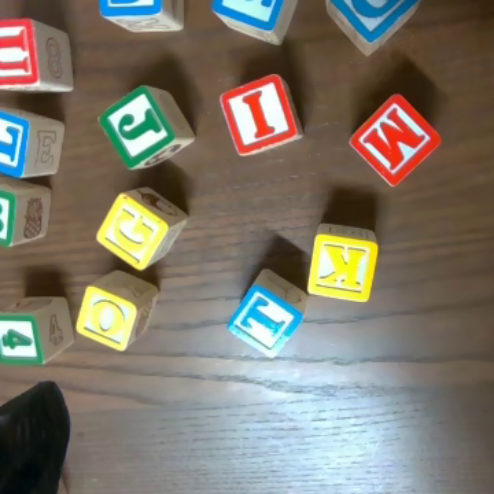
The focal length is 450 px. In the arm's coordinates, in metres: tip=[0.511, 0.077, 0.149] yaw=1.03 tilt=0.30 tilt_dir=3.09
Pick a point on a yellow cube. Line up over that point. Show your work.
Yellow cube: pixel (346, 247)
Where the gripper would land: (317, 274)
Gap right in the image: about 0.013 m
Gap up in the image: about 0.014 m
Image right, in the arm's axes = (cos(yaw), sin(yaw)) = (cos(1.03), sin(1.03)) = (0.515, 0.857)
Image up, in the arm's axes = (-sin(yaw), cos(yaw)) = (-0.857, 0.515)
Move = gap right * image right + gap up * image up = 0.013 * (0.515, 0.857) + 0.014 * (-0.857, 0.515) = (-0.005, 0.018) m
Goal = tip + move = (0.511, 0.077) + (-0.005, 0.018) = (0.506, 0.095) m
Length of the move = sqrt((-0.005)^2 + 0.018^2) = 0.019 m
Lined up before the move (within 0.02 m)? 0.019 < 0.02, so yes
